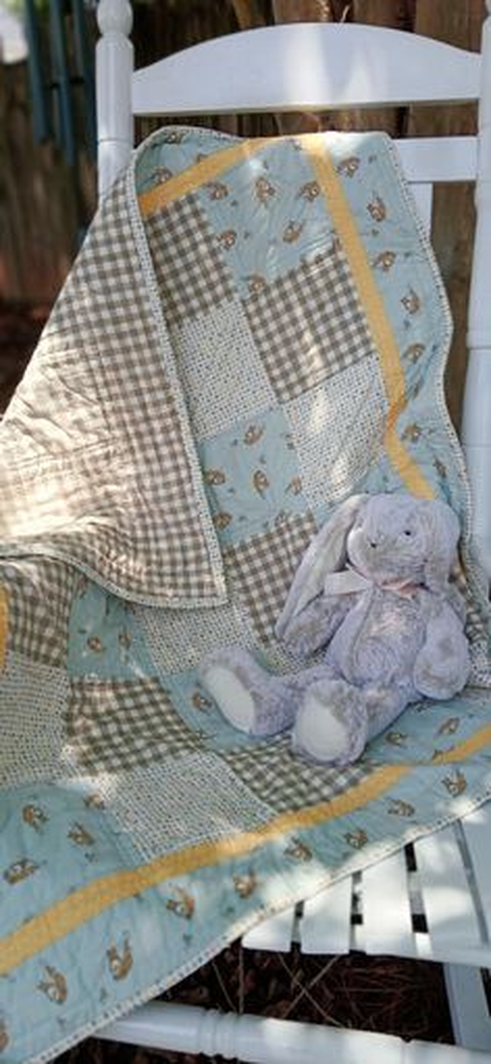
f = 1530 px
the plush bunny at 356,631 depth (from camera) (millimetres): 1307
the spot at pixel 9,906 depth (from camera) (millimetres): 1035
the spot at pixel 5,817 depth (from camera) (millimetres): 1098
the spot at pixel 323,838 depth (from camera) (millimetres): 1110
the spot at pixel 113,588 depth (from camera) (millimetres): 1331
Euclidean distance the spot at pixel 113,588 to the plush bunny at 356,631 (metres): 0.215
